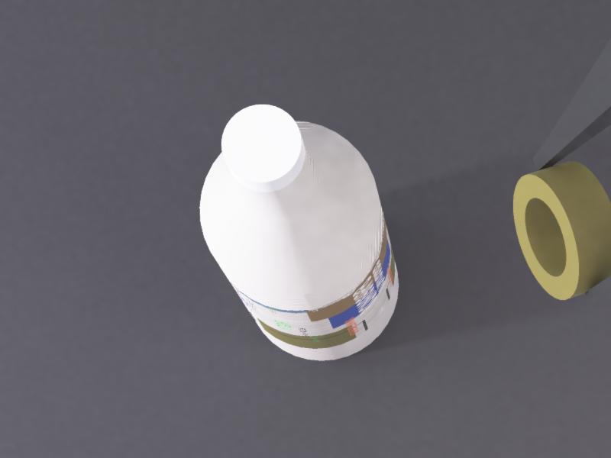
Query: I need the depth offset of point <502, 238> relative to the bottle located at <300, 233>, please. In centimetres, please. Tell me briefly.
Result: By about 22.2 cm.
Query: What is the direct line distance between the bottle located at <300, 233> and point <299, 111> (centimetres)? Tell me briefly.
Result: ~25.1 cm
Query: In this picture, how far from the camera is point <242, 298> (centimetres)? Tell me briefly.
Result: Point <242, 298> sits about 104.4 cm away.
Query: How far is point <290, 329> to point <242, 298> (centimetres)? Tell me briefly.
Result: My estimate is 3.2 cm.
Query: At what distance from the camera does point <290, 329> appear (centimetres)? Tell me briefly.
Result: The depth is 106.2 cm.
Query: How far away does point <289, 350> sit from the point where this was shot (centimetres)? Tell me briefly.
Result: The depth is 114.5 cm.
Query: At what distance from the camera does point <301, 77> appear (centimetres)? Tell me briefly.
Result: It's roughly 118.5 cm from the lens.
